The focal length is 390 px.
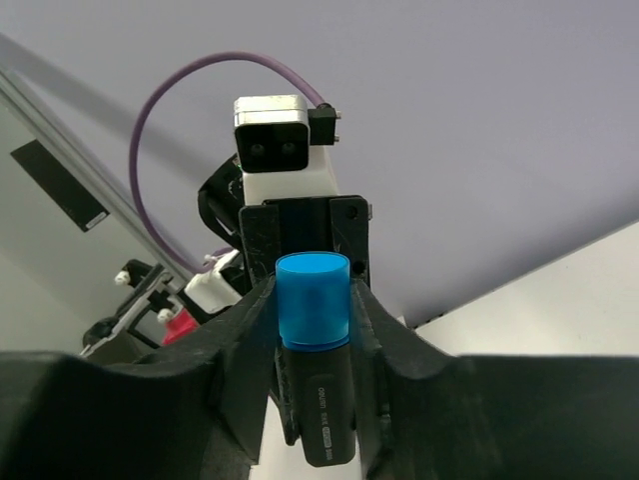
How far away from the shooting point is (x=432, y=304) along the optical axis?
84.1cm

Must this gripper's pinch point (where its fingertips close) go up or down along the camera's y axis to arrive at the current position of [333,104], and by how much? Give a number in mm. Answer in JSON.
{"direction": "up", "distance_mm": 243}

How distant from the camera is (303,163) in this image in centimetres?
24.1

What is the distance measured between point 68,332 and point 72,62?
244.0 centimetres

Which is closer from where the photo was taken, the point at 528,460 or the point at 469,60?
the point at 528,460

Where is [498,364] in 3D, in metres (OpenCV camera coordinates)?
(0.015, 0.011, 0.034)

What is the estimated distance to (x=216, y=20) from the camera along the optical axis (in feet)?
1.991

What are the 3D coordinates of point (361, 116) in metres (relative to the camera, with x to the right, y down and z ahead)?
(0.057, -0.206, 0.670)

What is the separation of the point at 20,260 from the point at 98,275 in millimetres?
456

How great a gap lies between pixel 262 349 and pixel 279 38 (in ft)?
2.045

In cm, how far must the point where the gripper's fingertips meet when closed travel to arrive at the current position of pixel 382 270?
67.0

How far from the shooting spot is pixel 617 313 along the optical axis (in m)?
0.584

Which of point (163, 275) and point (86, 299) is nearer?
point (163, 275)

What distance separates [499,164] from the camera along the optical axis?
2.311ft

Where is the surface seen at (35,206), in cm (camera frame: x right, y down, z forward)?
(-165.5, -17.3, 218.9)

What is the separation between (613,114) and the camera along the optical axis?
2.175 ft

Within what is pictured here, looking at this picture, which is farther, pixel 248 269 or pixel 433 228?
pixel 433 228

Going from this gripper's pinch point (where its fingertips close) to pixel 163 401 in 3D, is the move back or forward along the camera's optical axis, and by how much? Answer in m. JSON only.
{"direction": "back", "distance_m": 0.101}

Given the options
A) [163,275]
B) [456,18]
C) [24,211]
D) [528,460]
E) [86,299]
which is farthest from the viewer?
[86,299]

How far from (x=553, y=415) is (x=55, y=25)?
0.816 metres

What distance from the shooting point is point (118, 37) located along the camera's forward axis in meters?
0.620

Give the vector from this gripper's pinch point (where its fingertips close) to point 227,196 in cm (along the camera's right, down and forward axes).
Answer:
(-7.1, -5.0, 14.8)

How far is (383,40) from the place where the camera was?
61.7 centimetres

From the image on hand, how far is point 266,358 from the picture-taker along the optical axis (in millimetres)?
105

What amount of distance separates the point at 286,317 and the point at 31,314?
289.8 cm

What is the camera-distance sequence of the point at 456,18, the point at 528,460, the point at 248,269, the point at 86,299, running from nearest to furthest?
the point at 528,460
the point at 248,269
the point at 456,18
the point at 86,299

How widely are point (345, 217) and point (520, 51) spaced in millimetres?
572
